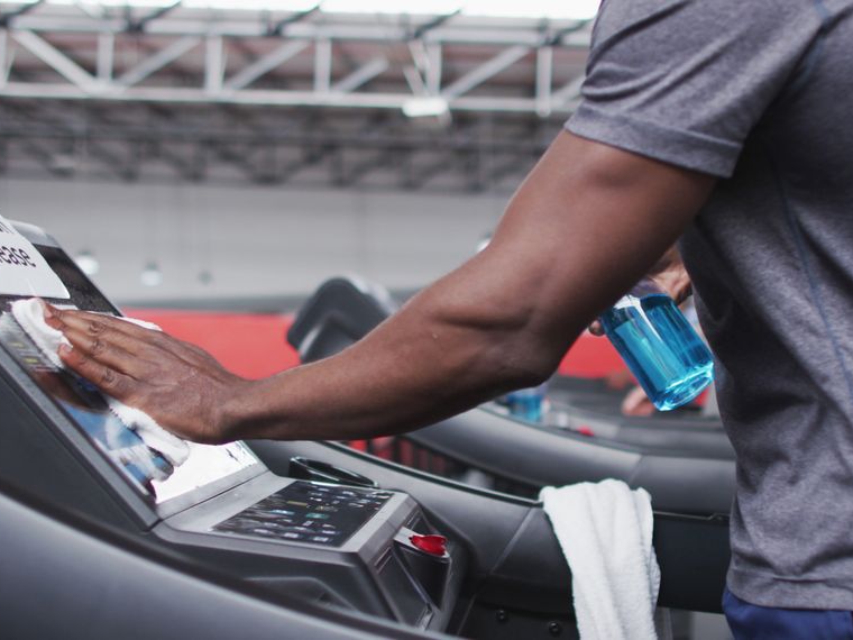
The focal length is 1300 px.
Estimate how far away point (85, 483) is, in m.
0.858
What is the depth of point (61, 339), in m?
0.934
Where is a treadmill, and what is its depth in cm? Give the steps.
Location: (530, 445)
Edge pixels: (286, 336), (730, 496)
Apparent span = sqrt((730 - 286)^2 + (496 - 336)^2) = 472 px
True span: about 62.3 cm
Distance from the camera = focal length * true span / apparent span = 1300 * 62.3 / 472 = 171.6 cm
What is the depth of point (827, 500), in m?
0.824
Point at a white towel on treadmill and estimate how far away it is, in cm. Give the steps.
Location: (118, 408)
Edge pixels: (16, 301), (184, 459)
Apparent span = sqrt((184 - 16)^2 + (459 - 301)^2) = 231 px
True span: about 16.7 cm
Distance from the camera = focal length * true span / apparent span = 1300 * 16.7 / 231 = 94.0 cm
